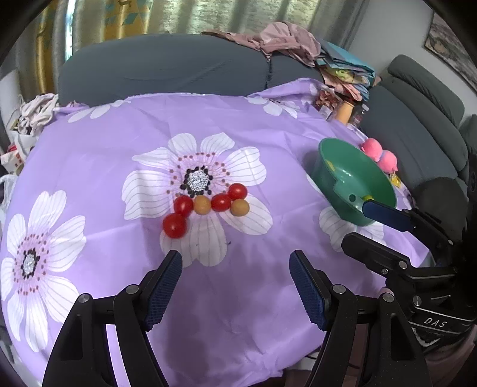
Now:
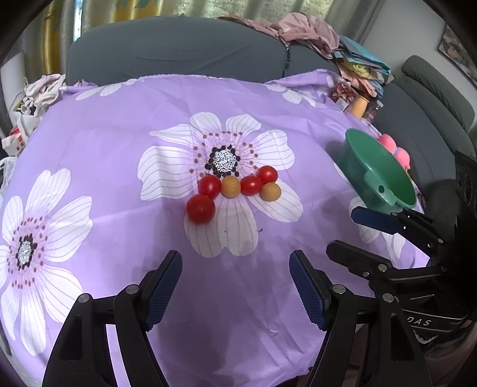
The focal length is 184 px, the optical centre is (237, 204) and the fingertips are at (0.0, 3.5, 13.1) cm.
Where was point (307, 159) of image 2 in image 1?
[279, 172]
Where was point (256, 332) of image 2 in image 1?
[219, 333]
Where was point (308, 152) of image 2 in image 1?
[281, 165]
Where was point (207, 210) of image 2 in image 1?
[180, 227]
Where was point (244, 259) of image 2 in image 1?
[214, 269]
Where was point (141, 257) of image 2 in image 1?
[125, 268]
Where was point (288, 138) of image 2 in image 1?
[260, 154]
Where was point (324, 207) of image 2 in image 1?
[294, 218]
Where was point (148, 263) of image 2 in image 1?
[131, 274]
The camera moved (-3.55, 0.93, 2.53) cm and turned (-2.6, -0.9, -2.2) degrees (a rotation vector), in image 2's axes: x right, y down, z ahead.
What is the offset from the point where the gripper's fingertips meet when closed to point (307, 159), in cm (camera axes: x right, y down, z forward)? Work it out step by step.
Same point in image 1: (279, 172)
Lens distortion: too large to triangulate
Depth ≈ 28.3 cm
Right of the camera ≈ 11.5 cm
Down from the camera ≈ -7.5 cm
Offset = (right, down, depth) − fingertips = (11.5, -7.5, 28.3) − (0.0, 3.5, 13.1) = (11.5, -11.0, 15.2) cm
Would the fingertips close on that exact spot? no
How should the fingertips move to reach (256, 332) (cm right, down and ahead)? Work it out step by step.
Same point in image 1: (219, 333)
Lens distortion: too large to triangulate
Depth ≈ 13.2 cm
Right of the camera ≈ 1.6 cm
Down from the camera ≈ 11.2 cm
Offset = (right, down, depth) − fingertips = (1.6, 11.2, 13.2) − (0.0, 3.5, 13.1) = (1.6, 7.7, 0.1) cm
Would the fingertips close on that exact spot? no
